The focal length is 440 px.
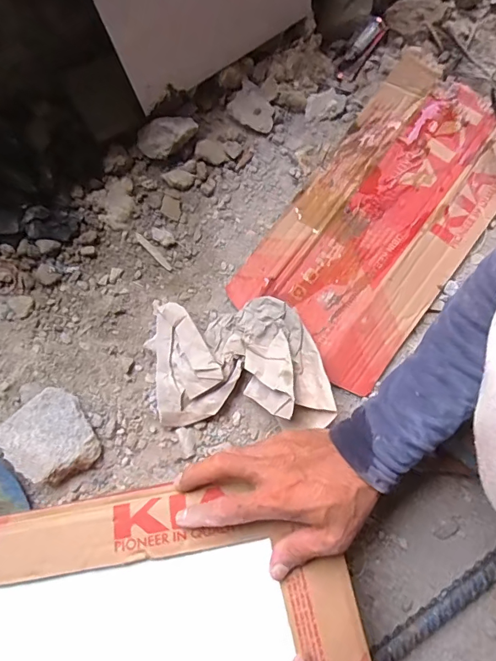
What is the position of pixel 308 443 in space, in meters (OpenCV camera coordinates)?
(0.052, 0.098, 0.380)

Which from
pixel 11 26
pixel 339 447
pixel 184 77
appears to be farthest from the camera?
pixel 184 77

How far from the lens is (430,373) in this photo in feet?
1.118

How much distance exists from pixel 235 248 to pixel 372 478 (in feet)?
1.002

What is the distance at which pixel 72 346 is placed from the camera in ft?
1.692

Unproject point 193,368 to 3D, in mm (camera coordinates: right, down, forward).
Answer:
(-59, 41, 476)

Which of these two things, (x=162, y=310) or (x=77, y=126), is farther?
(x=77, y=126)

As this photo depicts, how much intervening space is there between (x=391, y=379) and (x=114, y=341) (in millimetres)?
315

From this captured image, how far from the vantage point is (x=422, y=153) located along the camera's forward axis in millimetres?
538

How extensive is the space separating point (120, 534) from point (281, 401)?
192mm

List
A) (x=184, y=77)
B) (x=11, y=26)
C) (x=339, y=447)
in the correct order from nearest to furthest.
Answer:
(x=339, y=447), (x=11, y=26), (x=184, y=77)

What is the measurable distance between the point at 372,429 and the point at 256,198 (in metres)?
0.321

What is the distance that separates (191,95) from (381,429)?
464 millimetres

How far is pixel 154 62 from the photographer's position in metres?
0.492

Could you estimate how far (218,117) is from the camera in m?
0.570

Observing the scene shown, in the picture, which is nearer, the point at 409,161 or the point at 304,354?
the point at 304,354

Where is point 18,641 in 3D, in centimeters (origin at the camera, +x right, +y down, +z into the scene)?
(-23.5, 31.9, 45.0)

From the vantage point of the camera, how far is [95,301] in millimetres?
515

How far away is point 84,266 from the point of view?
0.528m

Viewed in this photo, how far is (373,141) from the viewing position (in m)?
0.538

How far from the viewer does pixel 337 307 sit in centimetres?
51.1

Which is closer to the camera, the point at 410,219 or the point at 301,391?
the point at 301,391

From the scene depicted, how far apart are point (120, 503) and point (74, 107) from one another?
1.577ft
